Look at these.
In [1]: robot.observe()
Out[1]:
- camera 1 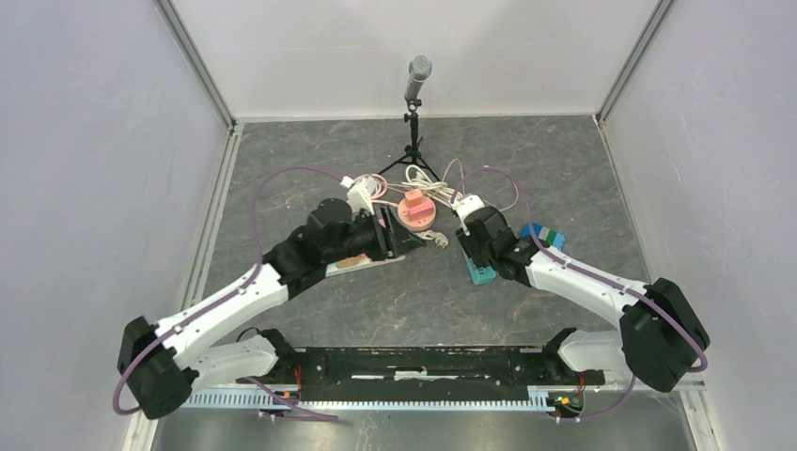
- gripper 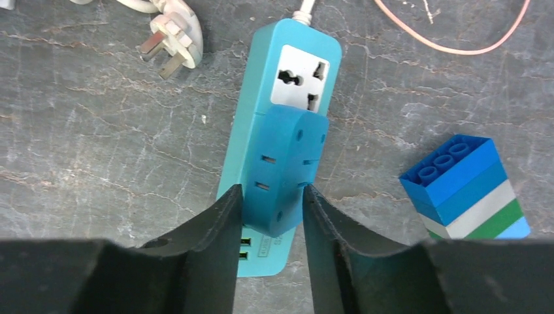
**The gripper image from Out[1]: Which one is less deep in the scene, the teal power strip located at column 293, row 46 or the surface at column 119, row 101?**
teal power strip located at column 293, row 46

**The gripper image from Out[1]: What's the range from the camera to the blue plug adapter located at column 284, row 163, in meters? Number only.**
0.131

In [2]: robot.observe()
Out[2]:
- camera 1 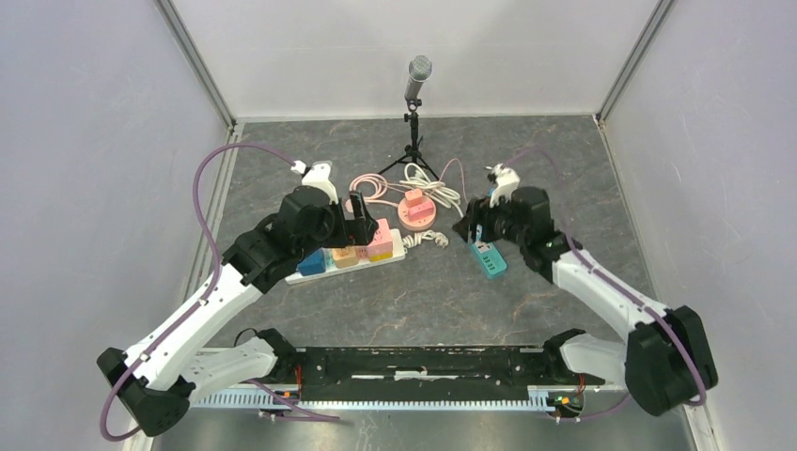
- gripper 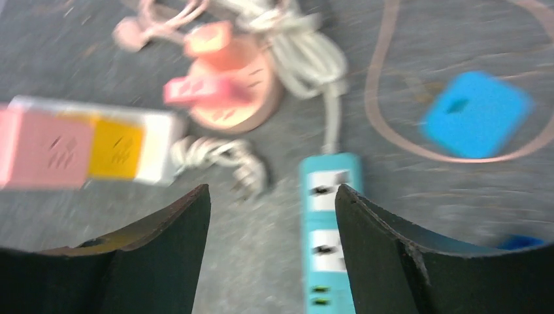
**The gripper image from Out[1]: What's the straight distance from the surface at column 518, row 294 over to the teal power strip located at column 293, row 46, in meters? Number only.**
0.142

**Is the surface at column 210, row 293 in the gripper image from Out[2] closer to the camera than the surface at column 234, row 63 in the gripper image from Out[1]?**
no

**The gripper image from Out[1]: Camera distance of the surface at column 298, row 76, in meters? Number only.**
0.157

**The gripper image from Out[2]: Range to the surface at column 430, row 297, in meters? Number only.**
0.061

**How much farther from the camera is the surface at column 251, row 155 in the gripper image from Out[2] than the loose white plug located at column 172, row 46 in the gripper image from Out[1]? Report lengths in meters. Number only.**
0.138

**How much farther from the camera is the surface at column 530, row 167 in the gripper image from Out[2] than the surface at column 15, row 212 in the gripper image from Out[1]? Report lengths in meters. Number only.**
0.041

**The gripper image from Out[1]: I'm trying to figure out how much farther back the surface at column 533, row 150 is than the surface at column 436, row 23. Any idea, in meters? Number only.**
0.042

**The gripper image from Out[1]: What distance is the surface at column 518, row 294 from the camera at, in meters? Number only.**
0.031

